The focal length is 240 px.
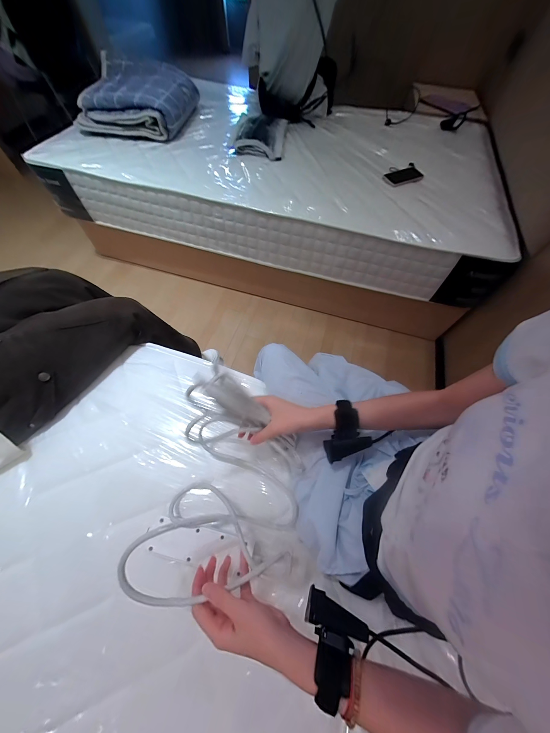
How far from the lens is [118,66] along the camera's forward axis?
1.142 meters

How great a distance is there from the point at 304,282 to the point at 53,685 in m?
1.225

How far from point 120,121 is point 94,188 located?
1.064 ft

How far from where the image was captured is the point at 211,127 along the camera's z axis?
4.202 ft

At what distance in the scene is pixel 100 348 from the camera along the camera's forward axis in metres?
0.549

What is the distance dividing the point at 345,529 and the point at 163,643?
1.081 feet

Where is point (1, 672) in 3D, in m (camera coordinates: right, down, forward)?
(-0.389, 0.435, 0.344)

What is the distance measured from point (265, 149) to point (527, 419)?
4.155ft

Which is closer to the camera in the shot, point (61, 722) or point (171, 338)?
point (61, 722)

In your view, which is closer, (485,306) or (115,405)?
(115,405)

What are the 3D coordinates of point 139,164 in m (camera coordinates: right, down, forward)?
(-0.560, -0.833, 1.001)

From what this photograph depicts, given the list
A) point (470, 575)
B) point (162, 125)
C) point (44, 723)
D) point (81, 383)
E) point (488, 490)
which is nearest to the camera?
point (470, 575)

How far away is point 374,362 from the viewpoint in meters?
1.188

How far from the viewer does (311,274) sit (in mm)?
1057

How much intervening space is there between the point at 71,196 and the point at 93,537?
1388 mm

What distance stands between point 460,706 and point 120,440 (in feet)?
1.921

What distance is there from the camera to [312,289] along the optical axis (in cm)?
114.6

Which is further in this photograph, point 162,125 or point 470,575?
point 162,125

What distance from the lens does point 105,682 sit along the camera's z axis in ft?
1.122

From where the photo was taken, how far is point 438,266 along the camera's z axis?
0.878m

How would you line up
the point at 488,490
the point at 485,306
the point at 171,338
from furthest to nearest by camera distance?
the point at 485,306
the point at 171,338
the point at 488,490

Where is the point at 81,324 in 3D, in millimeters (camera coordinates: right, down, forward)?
(-415, -91, 521)

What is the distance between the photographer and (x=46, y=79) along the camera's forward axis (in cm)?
162.7
